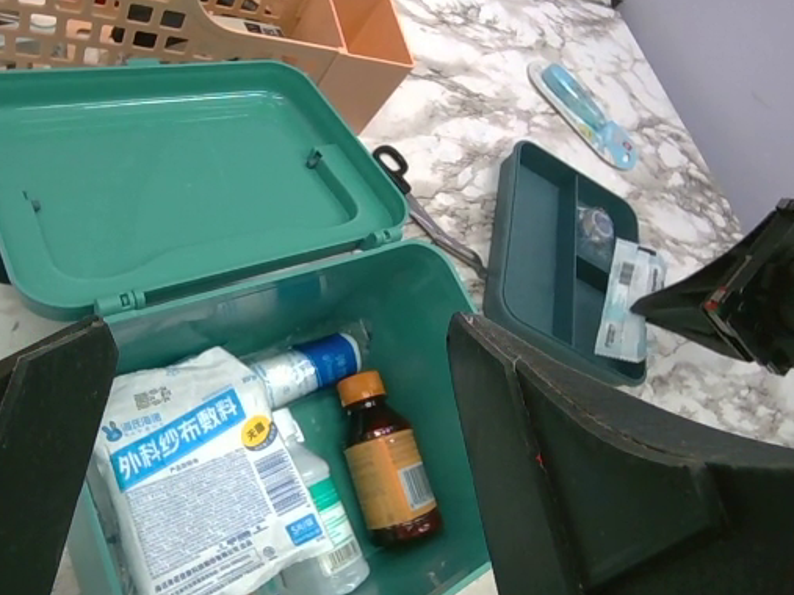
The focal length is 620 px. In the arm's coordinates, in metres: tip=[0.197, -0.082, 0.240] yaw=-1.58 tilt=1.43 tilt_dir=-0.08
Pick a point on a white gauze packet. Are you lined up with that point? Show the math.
White gauze packet: pixel (196, 479)
Spot straight below the gripper: (148, 459)
Error right in the picture ~ 0.023 m
Error up in the picture ~ -0.007 m
Picture right, in the arm's axes = (cos(yaw), sin(yaw)) = (cos(-1.58), sin(-1.58)) = (-0.009, -1.000)
Picture up, in the arm's axes = (-sin(yaw), cos(yaw)) = (1.000, -0.009)
Move = error right * picture right + error up * picture up = 0.023 * (-0.009, -1.000) + (-0.007) * (1.000, -0.009) = (-0.007, -0.023) m
New position = tip + move = (0.197, -0.082) + (-0.007, -0.023) = (0.190, -0.105) m
Length of the move = sqrt((-0.007)**2 + (-0.023)**2) = 0.024 m
Lined up (within 0.02 m)? 0.024 >= 0.02, so no
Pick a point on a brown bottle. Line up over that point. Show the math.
Brown bottle: pixel (386, 468)
Spot straight below the gripper: (148, 459)
Error right in the picture ~ 0.143 m
Error up in the picture ~ 0.013 m
Picture right, in the arm's axes = (cos(yaw), sin(yaw)) = (cos(-1.58), sin(-1.58)) = (-0.009, -1.000)
Picture up, in the arm's axes = (-sin(yaw), cos(yaw)) = (1.000, -0.009)
Move = error right * picture right + error up * picture up = 0.143 * (-0.009, -1.000) + 0.013 * (1.000, -0.009) = (0.012, -0.143) m
New position = tip + move = (0.197, -0.082) + (0.012, -0.143) = (0.209, -0.225) m
Length of the move = sqrt(0.012**2 + (-0.143)**2) = 0.144 m
Lined up before the move (within 0.02 m)? 0.144 >= 0.02, so no
